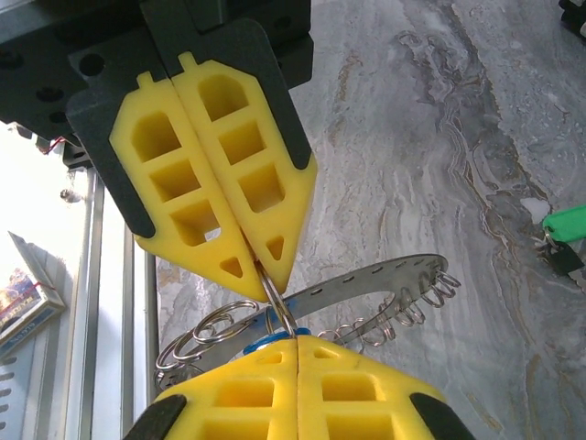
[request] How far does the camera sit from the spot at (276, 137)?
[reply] 0.092 metres.
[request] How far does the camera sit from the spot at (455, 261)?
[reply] 0.252 metres.
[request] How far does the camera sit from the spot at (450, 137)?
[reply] 0.300 metres.
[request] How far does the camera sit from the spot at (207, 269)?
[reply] 0.093 metres.
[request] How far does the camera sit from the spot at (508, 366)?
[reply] 0.217 metres.
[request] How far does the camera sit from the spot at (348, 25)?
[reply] 0.387 metres.
